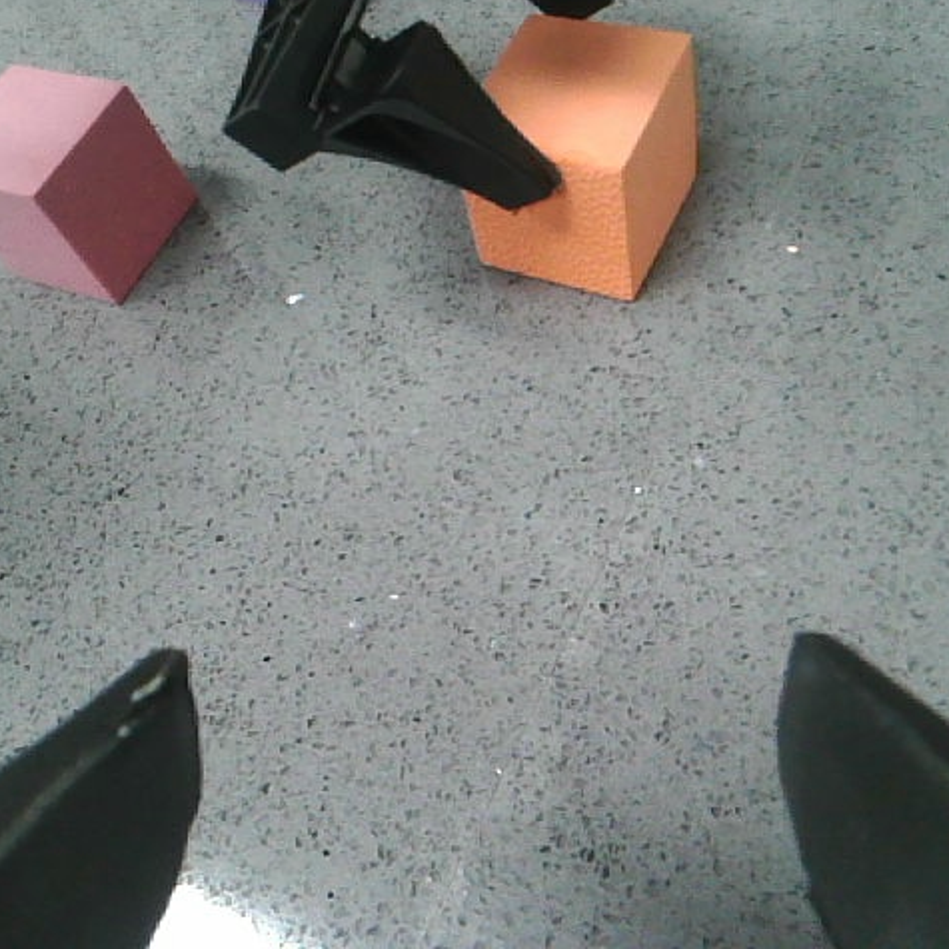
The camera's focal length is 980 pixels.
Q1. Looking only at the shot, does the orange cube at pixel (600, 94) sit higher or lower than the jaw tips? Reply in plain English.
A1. In the shot, the orange cube at pixel (600, 94) appears higher than the jaw tips.

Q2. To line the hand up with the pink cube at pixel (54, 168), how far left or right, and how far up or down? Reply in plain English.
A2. Needs 0.154 meters left and 0.040 meters up to point at the pink cube at pixel (54, 168).

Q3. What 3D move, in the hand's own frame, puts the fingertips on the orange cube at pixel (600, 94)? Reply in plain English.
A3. Looks like 0.031 meters right, 0.065 meters up and 0.230 meters forward.

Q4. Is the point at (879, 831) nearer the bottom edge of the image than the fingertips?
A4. Yes.

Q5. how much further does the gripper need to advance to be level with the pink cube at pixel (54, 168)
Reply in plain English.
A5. About 0.257 meters.

